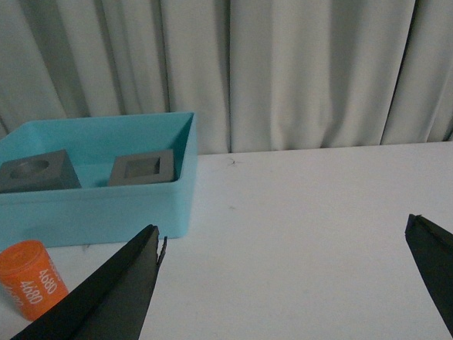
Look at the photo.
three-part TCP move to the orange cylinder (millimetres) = left by 231, down by 190 and forward by 132
